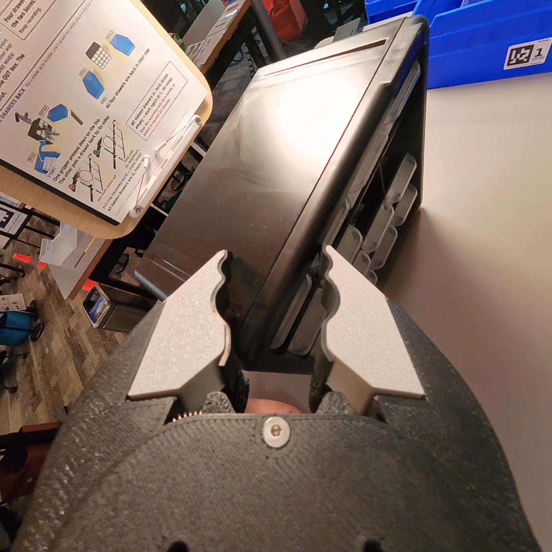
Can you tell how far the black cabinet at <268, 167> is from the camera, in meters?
about 0.175 m
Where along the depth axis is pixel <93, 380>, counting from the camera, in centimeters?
about 6.5 cm
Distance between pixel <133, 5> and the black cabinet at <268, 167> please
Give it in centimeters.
about 39.8 cm
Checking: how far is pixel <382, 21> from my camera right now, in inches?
about 20.6 in
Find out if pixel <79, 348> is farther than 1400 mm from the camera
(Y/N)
Y
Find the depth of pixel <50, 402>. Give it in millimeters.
about 2257 mm
